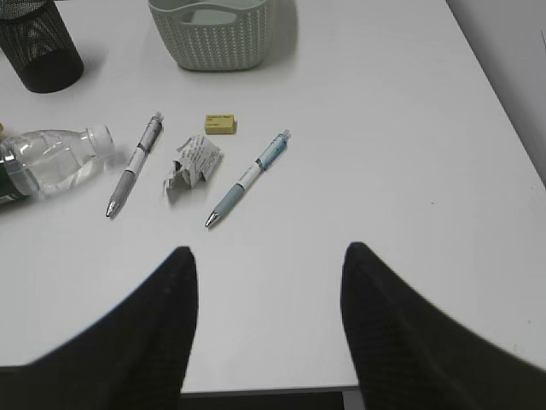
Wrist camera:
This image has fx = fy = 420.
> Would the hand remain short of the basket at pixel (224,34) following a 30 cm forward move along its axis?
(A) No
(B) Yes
B
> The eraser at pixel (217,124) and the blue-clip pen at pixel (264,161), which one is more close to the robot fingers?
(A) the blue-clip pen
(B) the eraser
A
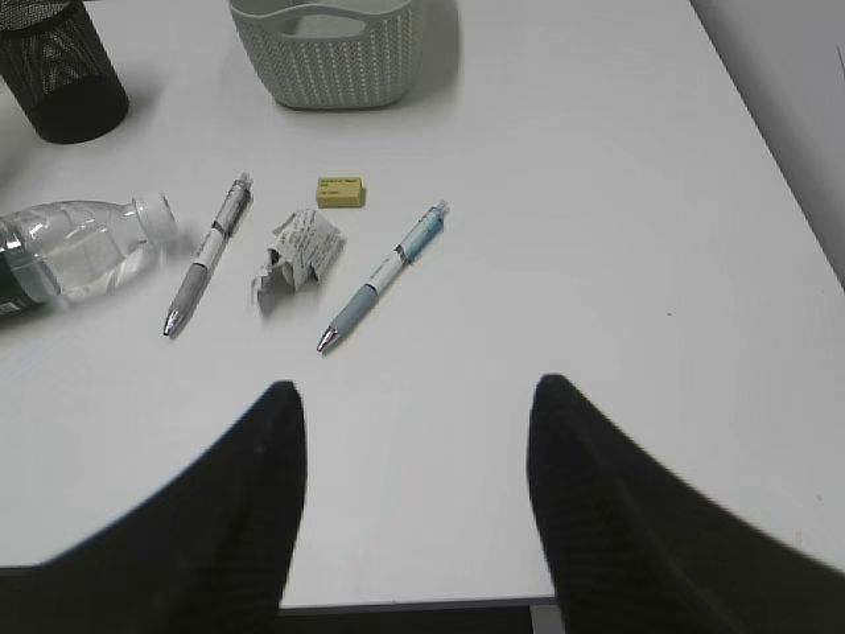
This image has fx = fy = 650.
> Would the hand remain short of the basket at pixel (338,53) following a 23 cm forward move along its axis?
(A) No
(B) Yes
B
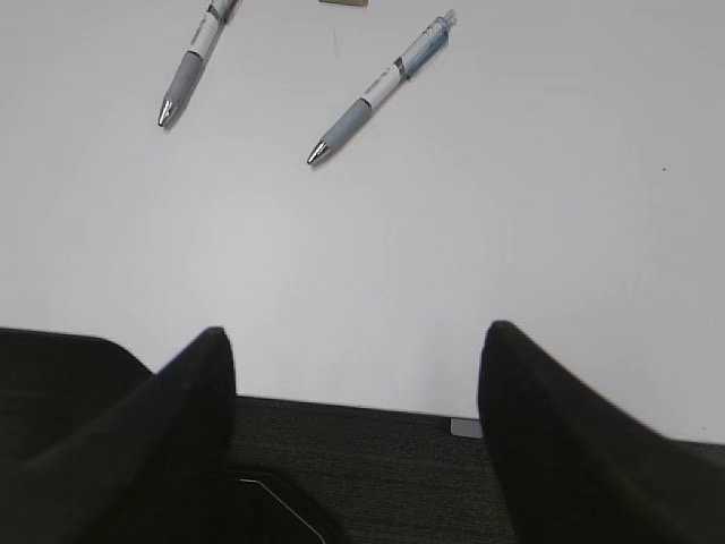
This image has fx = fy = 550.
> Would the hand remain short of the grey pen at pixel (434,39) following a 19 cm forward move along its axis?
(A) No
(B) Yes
B
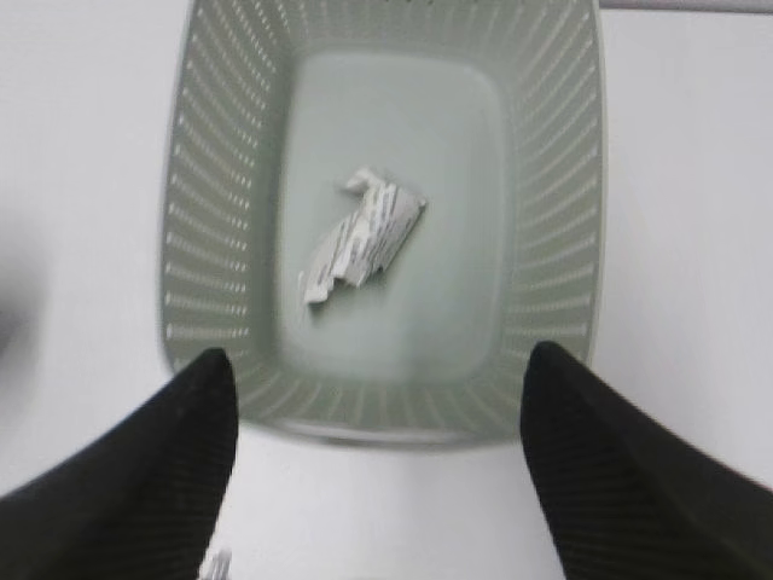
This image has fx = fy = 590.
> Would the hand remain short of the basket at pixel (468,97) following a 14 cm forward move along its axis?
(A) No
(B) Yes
B
